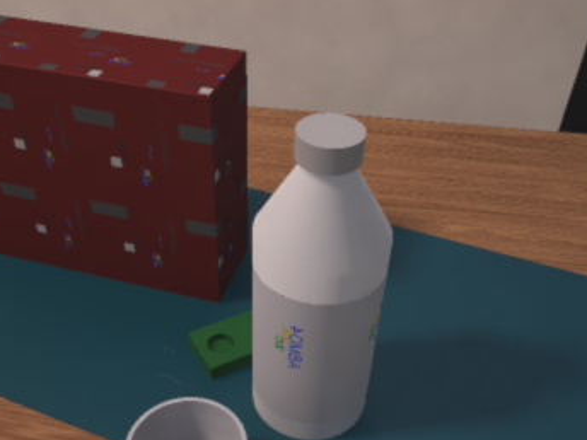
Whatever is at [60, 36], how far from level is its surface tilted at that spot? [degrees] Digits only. 0
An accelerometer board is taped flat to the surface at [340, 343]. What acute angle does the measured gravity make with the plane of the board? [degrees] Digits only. 0
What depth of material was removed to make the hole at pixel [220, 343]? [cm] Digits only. 0.5
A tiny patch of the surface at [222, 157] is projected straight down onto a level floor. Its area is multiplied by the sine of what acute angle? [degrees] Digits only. 0
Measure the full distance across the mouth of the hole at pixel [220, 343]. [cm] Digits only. 1.7
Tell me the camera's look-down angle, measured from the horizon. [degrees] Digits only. 37
